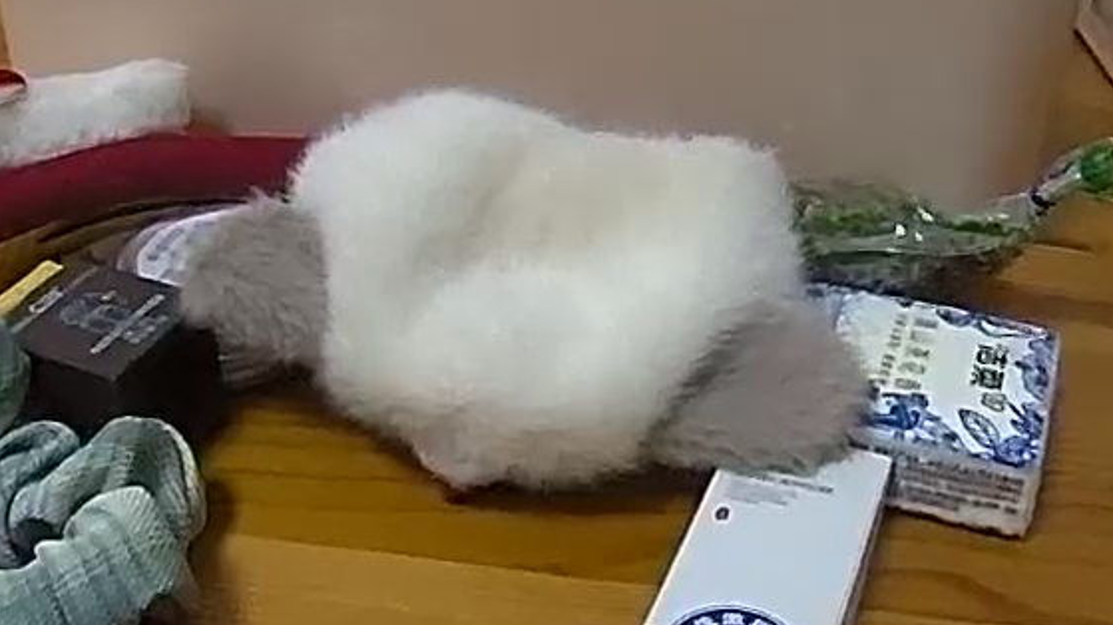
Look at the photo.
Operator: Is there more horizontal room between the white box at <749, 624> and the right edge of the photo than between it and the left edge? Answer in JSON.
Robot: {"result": "no"}
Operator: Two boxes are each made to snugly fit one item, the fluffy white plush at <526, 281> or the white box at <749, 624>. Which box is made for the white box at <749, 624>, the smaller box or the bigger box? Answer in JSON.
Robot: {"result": "the smaller box"}
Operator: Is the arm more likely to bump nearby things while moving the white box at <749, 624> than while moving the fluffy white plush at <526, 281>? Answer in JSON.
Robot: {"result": "no"}
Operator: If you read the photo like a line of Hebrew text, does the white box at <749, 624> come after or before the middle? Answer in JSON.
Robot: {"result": "before"}
